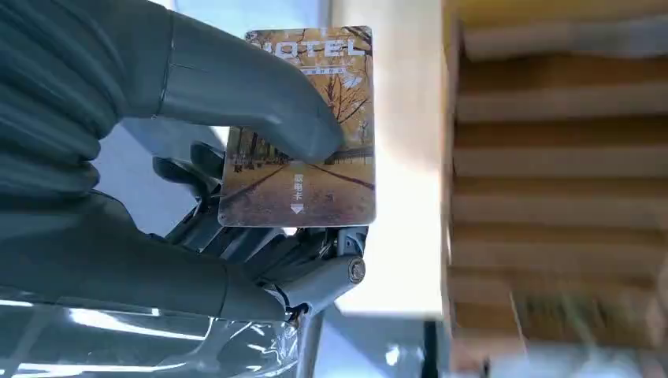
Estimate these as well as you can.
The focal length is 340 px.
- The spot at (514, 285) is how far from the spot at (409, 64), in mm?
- 152 mm.
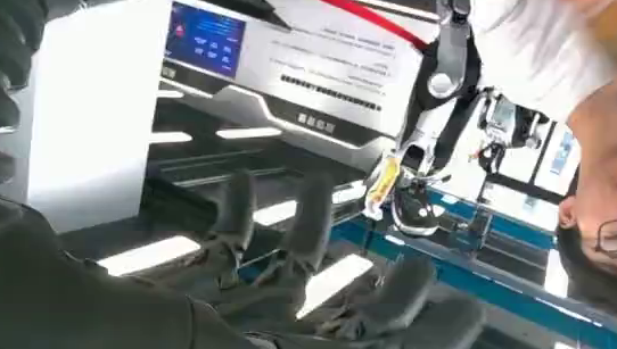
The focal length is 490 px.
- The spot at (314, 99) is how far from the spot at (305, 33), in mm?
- 905 mm.
